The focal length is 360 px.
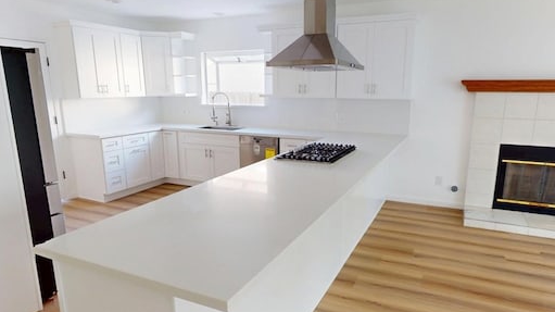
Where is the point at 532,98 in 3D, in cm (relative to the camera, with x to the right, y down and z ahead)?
(273, -61, 370)

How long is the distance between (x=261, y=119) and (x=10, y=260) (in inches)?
140

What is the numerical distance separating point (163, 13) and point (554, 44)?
473 centimetres

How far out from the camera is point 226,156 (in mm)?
4982

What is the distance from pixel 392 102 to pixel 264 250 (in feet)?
11.8

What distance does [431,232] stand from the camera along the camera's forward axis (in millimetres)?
3629

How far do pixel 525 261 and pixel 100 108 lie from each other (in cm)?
530

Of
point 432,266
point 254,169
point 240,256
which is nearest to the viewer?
point 240,256

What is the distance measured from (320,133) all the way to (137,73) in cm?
276

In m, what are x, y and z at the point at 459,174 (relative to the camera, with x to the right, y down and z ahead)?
(2.21, 0.22, 4.22)

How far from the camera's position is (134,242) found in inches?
52.4

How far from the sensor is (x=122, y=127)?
17.8 ft

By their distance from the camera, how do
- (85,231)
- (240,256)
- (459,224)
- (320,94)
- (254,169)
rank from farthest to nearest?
(320,94)
(459,224)
(254,169)
(85,231)
(240,256)

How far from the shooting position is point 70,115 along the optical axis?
4.74 metres

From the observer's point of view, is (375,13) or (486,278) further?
(375,13)

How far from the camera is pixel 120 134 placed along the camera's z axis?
4759 millimetres

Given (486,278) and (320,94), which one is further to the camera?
(320,94)

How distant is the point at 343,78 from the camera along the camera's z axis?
14.2ft

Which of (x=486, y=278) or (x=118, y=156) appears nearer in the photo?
(x=486, y=278)

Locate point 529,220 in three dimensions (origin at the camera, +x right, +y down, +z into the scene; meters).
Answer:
(2.69, 0.68, 3.67)

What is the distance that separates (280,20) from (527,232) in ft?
12.6

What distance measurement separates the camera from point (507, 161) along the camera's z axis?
12.8ft

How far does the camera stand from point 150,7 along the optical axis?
15.1ft
